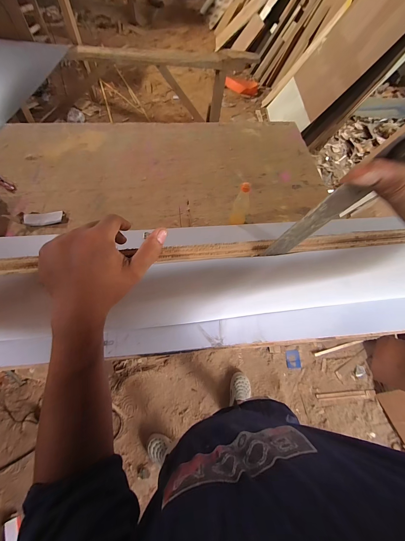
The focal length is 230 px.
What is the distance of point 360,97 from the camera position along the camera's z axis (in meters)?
2.032

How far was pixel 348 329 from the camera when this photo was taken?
1043 millimetres

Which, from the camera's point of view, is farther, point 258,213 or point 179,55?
point 179,55

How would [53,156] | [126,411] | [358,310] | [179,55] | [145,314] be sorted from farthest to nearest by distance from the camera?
[179,55] → [126,411] → [53,156] → [358,310] → [145,314]

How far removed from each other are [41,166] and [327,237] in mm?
1319

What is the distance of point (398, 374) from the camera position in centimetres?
148.3

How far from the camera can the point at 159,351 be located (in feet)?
2.320

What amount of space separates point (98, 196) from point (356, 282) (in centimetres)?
102.0

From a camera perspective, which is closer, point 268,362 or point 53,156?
point 53,156

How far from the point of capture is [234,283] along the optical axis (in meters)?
0.751

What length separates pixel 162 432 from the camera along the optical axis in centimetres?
136.8

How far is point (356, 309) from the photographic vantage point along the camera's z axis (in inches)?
38.70

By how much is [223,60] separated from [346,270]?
2.177 metres

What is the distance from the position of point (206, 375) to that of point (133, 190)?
1183mm

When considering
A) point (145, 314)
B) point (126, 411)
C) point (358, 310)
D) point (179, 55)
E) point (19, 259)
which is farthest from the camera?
point (179, 55)

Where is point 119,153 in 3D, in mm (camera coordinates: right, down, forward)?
(-420, -586, 1148)

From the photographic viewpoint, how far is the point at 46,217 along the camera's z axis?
3.038 ft

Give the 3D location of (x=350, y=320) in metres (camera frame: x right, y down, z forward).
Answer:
(0.665, 0.223, 1.022)

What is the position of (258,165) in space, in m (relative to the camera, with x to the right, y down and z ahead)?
(0.284, -0.526, 1.148)

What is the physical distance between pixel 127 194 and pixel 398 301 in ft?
3.776

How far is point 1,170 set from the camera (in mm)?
1057

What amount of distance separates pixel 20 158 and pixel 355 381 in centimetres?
227.5

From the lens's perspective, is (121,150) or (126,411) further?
(126,411)
